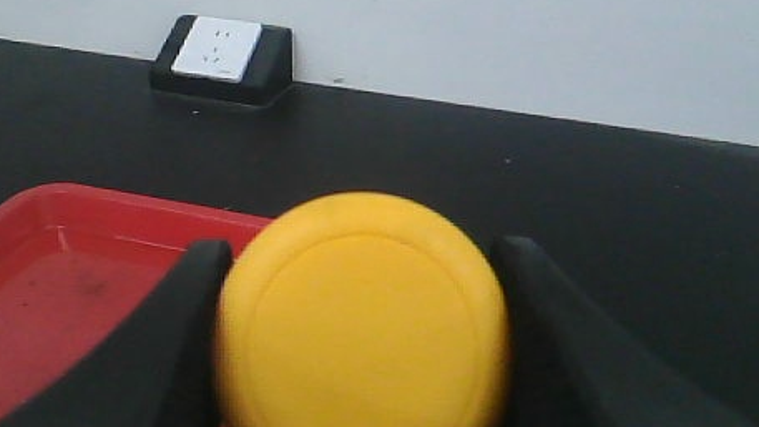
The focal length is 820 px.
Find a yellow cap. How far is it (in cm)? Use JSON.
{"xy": [362, 329], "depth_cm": 10.5}
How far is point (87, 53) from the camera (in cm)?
108.4
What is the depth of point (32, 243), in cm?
66.4
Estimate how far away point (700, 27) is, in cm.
85.4
